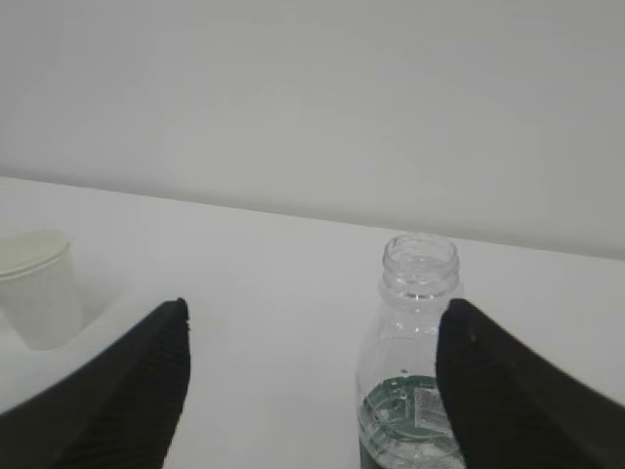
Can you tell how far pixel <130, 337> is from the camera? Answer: around 9.7cm
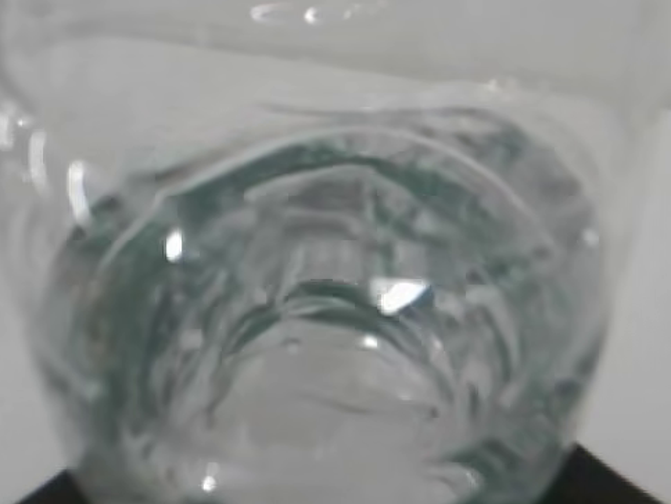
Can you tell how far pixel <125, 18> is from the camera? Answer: around 41.7cm
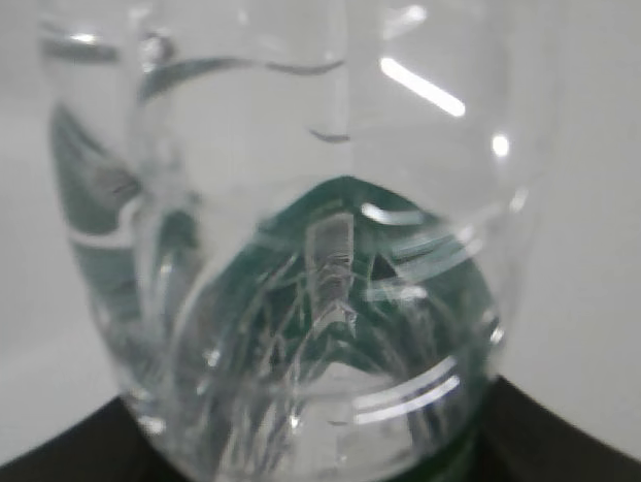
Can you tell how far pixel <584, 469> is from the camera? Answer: around 6.2cm
